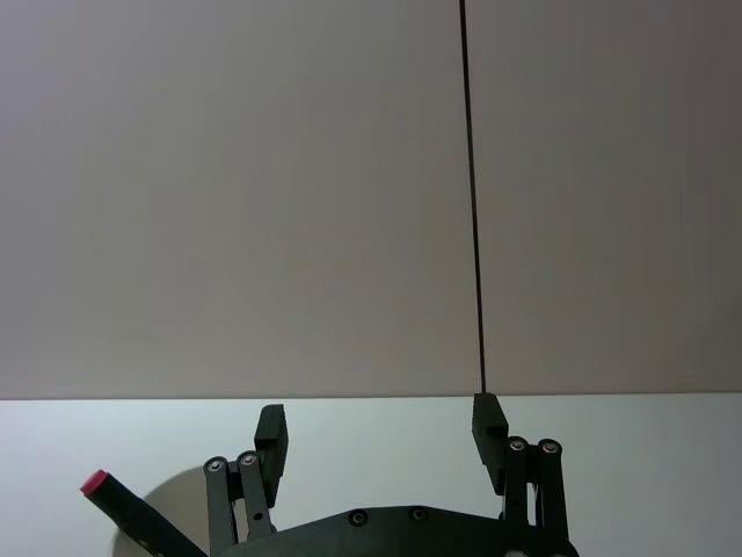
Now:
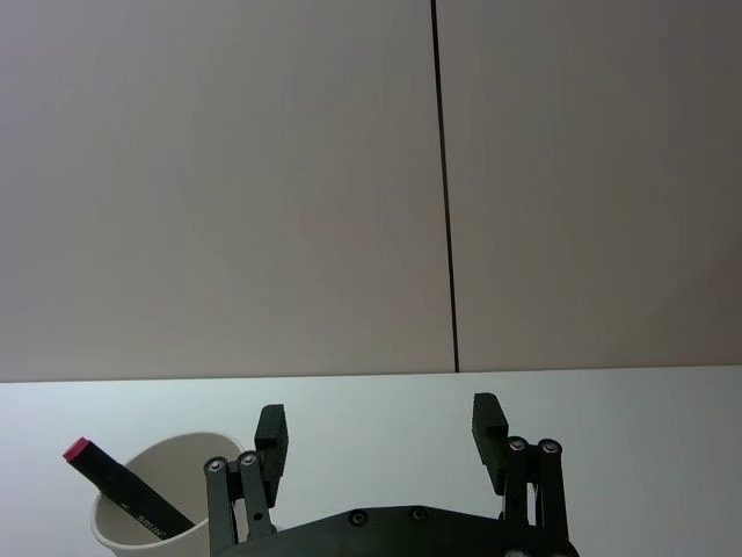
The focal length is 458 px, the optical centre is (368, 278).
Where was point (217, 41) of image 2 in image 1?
[242, 60]
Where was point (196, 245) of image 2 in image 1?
[217, 264]
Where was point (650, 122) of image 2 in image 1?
[690, 140]
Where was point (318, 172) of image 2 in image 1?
[342, 191]
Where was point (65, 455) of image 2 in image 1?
[83, 489]
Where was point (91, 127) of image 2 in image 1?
[114, 145]
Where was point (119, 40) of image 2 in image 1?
[145, 59]
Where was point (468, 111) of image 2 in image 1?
[498, 130]
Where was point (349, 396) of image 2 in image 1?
[371, 420]
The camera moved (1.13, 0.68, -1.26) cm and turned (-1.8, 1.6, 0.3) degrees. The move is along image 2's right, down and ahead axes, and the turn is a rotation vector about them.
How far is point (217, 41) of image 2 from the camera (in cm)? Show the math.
Match in image 1: (242, 60)
Lens distortion: small
With the camera's turn undone = (242, 60) rotated by (1.8, -1.6, -0.3) degrees = (225, 41)
Parallax in x = 225 - 217 = 8 px, too small to triangulate
Depth ≈ 40.7 cm
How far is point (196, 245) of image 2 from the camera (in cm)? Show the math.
Match in image 1: (217, 264)
Lens distortion: small
With the camera's turn undone = (217, 264) rotated by (1.8, -1.6, -0.3) degrees = (202, 250)
Parallax in x = 202 - 196 = 6 px, too small to triangulate
Depth ≈ 50.0 cm
